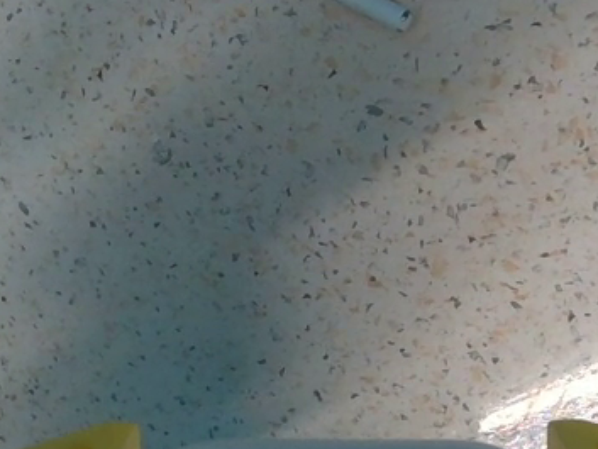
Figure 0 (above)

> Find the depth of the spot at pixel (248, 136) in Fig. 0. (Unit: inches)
8.0 inches
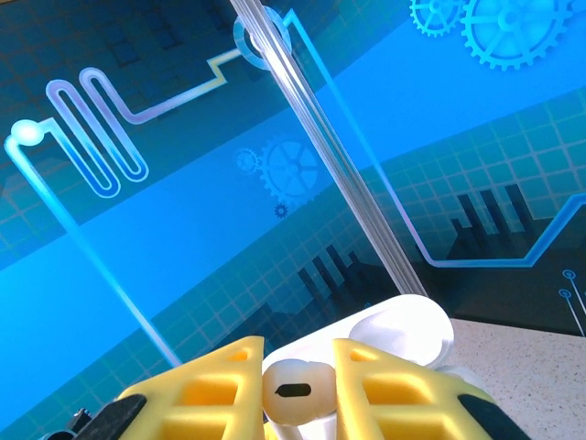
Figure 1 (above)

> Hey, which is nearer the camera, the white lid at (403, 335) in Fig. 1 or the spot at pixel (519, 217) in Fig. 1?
the white lid at (403, 335) in Fig. 1
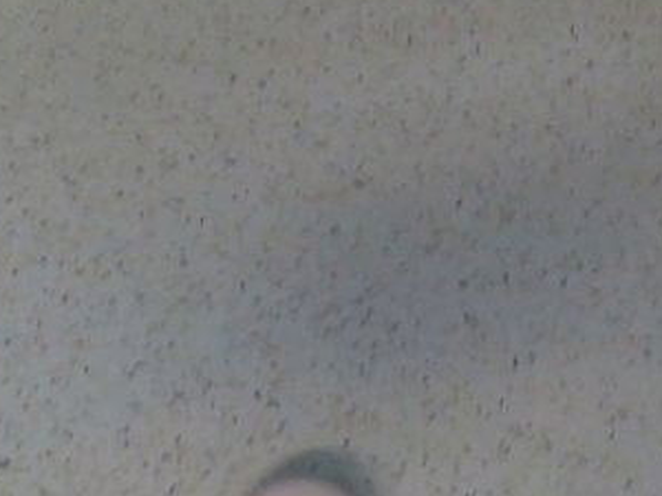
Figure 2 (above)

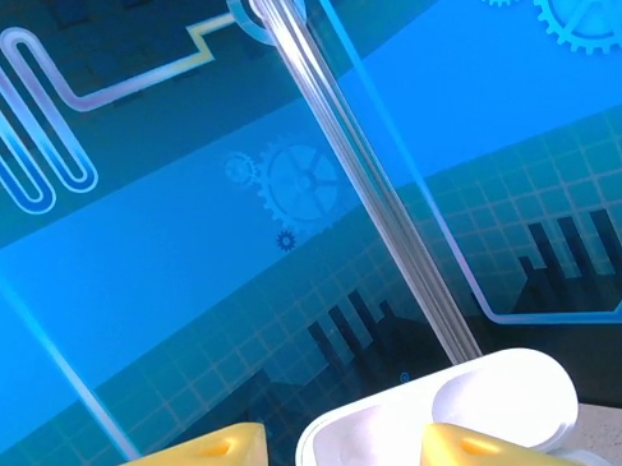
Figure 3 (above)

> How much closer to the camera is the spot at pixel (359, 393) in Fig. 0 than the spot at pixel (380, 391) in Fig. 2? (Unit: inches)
4.4 inches
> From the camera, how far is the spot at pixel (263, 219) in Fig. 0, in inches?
8.2 inches
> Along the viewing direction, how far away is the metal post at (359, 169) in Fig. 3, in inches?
31.4 inches
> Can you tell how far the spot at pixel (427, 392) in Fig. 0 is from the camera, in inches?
8.1 inches
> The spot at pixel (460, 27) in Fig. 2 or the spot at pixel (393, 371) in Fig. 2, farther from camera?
the spot at pixel (460, 27) in Fig. 2
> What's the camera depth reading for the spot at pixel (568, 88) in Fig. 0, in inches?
6.5 inches
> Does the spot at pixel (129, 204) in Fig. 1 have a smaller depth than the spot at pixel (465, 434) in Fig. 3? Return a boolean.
false
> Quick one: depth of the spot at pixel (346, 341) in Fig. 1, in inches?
3.4 inches
